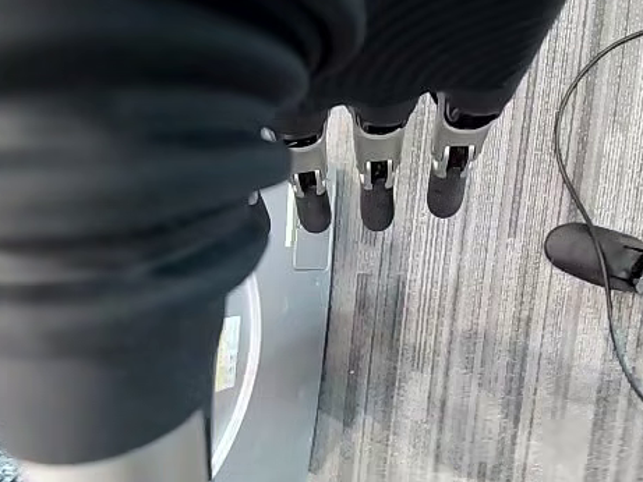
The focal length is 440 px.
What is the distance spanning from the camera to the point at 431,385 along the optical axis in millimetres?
625

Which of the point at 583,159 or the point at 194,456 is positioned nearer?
the point at 194,456

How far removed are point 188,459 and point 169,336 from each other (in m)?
0.027

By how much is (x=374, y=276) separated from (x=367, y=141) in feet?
1.713

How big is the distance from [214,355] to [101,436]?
22 millimetres

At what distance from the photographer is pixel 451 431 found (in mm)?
611

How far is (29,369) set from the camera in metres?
0.062

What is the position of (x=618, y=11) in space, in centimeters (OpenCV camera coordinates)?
(36.4, -28.0, 55.3)

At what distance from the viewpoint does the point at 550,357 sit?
55.9cm

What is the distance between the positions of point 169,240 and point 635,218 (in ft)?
2.055

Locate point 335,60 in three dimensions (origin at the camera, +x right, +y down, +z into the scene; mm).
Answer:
(2, -29, 74)

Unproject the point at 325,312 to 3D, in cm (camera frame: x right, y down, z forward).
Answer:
(0.7, 11.5, 69.6)

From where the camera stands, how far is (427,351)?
0.627 m

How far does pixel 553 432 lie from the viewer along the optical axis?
55.4cm

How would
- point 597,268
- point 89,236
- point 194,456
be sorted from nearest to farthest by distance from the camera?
1. point 89,236
2. point 194,456
3. point 597,268

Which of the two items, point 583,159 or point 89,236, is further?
point 583,159

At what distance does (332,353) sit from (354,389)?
0.067 meters

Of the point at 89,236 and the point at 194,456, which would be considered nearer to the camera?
the point at 89,236

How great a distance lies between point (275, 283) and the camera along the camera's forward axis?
591 mm

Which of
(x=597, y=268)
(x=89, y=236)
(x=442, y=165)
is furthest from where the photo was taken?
(x=597, y=268)

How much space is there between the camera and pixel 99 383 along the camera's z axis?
0.214ft

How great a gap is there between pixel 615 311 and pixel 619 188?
0.153 m

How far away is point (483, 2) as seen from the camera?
2.87 inches
